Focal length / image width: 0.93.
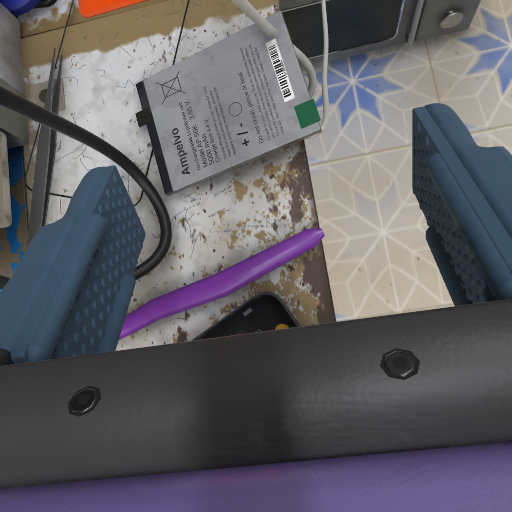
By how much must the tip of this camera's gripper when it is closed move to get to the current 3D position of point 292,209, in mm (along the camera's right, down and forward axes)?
(15, 2, 82)

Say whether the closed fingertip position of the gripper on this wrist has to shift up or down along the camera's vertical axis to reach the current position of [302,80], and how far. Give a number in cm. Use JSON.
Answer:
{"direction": "up", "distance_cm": 5.6}

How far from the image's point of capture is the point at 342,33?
95.8 centimetres

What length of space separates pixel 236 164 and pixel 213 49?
0.200ft

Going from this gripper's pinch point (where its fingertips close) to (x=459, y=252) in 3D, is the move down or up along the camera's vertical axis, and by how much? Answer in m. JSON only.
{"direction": "down", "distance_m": 0.024}

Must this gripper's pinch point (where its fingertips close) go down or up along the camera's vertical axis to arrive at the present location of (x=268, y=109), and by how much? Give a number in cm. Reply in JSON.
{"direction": "up", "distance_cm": 4.4}

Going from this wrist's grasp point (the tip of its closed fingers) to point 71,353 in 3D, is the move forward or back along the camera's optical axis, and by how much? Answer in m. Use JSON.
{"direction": "back", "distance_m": 0.043}

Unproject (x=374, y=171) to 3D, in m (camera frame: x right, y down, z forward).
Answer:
(0.253, -0.180, 1.016)

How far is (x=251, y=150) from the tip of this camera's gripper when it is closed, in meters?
0.080

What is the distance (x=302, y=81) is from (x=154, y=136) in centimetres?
8.0

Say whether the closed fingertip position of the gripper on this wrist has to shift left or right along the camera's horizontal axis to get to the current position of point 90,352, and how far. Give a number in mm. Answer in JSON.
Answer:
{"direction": "left", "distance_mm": 44}

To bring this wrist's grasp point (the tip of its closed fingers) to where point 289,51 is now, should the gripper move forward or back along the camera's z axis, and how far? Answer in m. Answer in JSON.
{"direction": "forward", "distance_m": 0.074}

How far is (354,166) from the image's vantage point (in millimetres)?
1025

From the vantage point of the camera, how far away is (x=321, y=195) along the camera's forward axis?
40.46 inches

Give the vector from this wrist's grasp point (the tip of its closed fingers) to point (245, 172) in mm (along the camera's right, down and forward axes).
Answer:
(-8, -17, 89)

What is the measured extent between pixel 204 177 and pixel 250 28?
0.076 meters

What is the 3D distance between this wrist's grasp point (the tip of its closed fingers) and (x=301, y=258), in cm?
8.4

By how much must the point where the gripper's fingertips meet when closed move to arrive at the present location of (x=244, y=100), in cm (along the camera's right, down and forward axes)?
(-0.9, -5.0, 7.9)

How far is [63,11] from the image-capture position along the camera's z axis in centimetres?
27.6

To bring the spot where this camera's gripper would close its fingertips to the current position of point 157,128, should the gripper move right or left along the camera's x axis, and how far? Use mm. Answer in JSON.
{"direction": "left", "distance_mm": 54}
